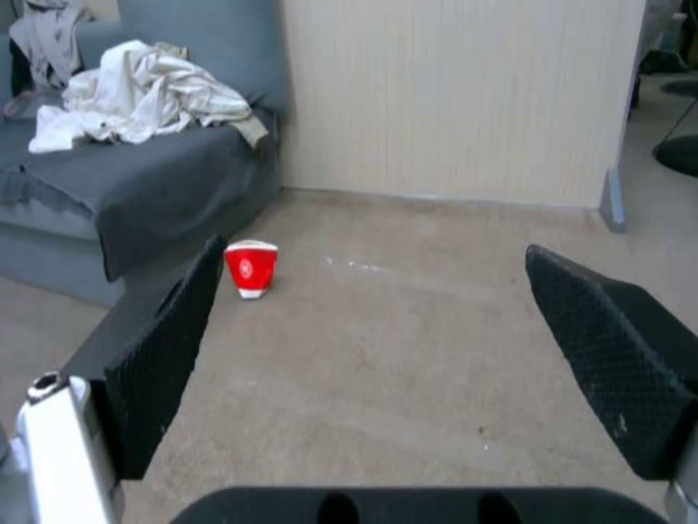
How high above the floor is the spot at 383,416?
Its height is 0.0 in.

